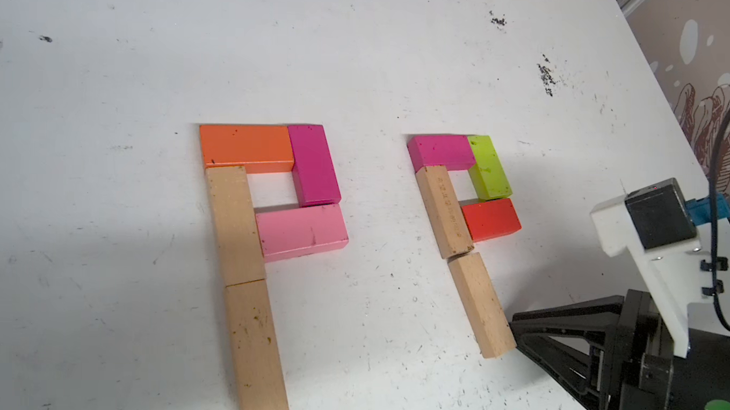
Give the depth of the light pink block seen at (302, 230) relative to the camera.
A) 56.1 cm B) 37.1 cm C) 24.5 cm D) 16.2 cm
C
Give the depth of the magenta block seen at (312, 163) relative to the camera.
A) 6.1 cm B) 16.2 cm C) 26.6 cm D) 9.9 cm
C
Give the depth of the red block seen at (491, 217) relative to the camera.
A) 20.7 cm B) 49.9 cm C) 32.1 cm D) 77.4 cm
C
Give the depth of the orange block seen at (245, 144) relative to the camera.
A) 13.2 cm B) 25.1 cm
B
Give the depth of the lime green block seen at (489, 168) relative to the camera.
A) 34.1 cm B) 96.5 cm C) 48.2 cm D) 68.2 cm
A
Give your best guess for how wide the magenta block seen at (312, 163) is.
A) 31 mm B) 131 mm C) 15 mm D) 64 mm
A
